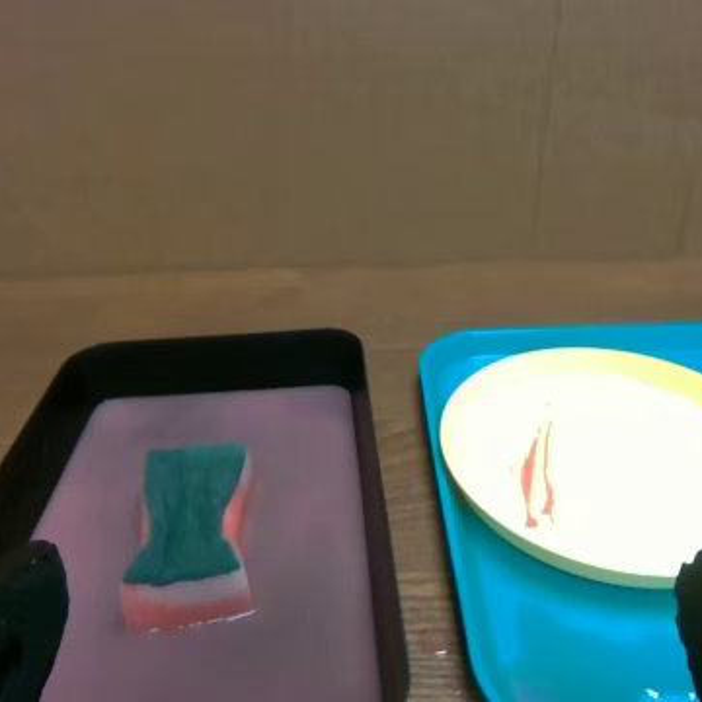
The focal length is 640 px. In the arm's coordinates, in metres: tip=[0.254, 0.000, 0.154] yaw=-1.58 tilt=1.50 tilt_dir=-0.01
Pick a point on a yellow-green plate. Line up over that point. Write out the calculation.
Yellow-green plate: at (621, 465)
Spot straight below the gripper: below the image
Offset right in the image ≈ 0.135 m
Offset up in the image ≈ 0.208 m
Image right, in the arm's axes = (cos(yaw), sin(yaw)) = (cos(-1.58), sin(-1.58)) = (-0.009, -1.000)
Image up, in the arm's axes = (-sin(yaw), cos(yaw)) = (1.000, -0.009)
Move = offset right × image right + offset up × image up = 0.135 × (-0.009, -1.000) + 0.208 × (1.000, -0.009) = (0.207, -0.137) m
Target = tip + move = (0.254, 0.000) + (0.207, -0.137) = (0.461, -0.137) m
Distance to move = √(0.207² + (-0.137)²) = 0.248 m
Lined up before moving (within 0.02 m)? 0.248 ≥ 0.02, so no
